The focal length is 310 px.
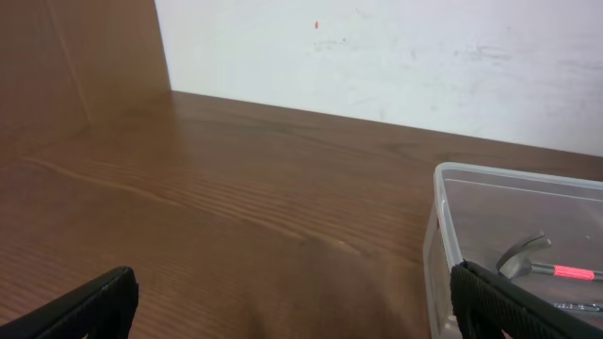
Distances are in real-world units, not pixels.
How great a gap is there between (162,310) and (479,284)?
0.863 feet

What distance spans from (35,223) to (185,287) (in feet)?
0.673

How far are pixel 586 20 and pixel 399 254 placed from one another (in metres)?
0.438

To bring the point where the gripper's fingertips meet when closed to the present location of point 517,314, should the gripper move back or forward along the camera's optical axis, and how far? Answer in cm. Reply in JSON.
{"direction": "back", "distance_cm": 3.3}

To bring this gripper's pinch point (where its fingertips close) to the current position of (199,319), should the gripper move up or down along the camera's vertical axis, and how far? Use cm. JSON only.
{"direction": "down", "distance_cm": 9.2}

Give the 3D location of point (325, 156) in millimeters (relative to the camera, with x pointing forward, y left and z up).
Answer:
(484, -35, 21)

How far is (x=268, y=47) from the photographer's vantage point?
0.585m

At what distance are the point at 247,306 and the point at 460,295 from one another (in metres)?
0.224

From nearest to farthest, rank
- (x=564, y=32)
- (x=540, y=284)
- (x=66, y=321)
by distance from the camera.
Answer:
(x=66, y=321)
(x=540, y=284)
(x=564, y=32)

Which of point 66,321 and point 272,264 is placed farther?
point 272,264

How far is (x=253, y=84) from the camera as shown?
63.7 cm

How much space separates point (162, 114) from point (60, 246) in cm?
33.6

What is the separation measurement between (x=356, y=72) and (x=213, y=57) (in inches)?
11.66

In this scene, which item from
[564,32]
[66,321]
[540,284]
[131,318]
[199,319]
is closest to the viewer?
[66,321]

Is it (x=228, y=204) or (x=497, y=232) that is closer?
(x=497, y=232)

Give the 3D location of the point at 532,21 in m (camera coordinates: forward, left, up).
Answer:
(0.447, -0.339, 0.221)

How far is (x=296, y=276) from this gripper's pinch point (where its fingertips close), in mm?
211

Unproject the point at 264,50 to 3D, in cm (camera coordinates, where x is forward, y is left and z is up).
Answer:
(59.0, 7.5, 23.2)

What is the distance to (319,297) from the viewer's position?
0.277 m

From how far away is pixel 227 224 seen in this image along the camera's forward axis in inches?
13.79

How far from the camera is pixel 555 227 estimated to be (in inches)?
12.01

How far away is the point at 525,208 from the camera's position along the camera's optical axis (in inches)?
11.83

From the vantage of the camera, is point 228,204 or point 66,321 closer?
point 66,321

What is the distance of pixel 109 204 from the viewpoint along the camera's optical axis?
1.212 ft

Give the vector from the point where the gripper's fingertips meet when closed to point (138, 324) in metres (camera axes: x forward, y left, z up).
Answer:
(-0.013, 0.044, -0.008)

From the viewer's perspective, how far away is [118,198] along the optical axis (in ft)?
1.247

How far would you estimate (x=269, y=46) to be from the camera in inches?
22.96
